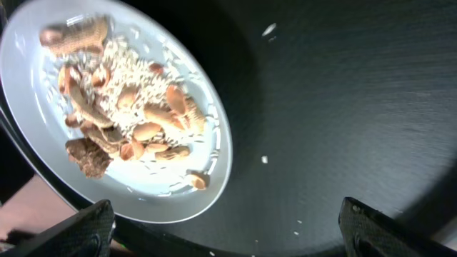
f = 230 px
[INFO] the grey-white plate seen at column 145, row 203 left or right of hand: left
[INFO] tool-frame up/down offset to the round black tray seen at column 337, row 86: up by 1.4 inches
[INFO] the round black tray L/R of the jaws: right
[INFO] forward gap from fingertips along the gripper's pointing direction to the grey-white plate: 3.9 inches
[INFO] the round black tray depth along approach from the gripper tips: 2.4 inches
